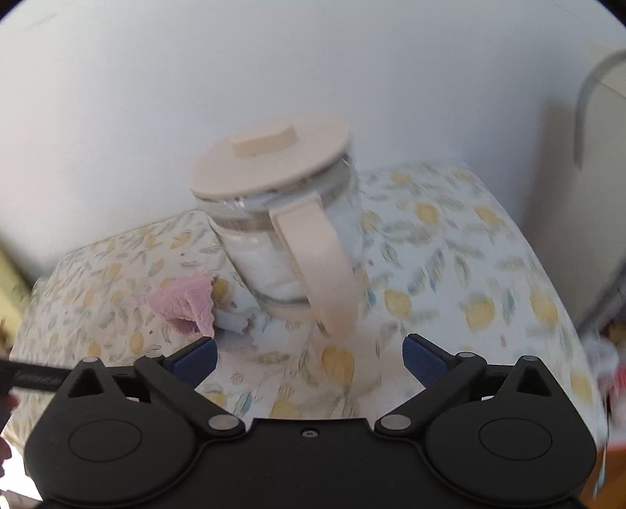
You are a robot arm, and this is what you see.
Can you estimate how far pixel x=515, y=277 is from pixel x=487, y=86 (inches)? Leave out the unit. 12.7
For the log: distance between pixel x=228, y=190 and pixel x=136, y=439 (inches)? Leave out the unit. 6.5
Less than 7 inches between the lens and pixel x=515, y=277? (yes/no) No
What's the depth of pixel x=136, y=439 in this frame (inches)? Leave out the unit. 1.8
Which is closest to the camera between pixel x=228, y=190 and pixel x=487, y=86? pixel x=228, y=190
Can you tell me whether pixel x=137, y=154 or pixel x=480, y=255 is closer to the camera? pixel x=480, y=255
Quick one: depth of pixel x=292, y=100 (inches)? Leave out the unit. 15.1
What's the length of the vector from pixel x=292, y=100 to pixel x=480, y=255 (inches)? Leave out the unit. 13.3
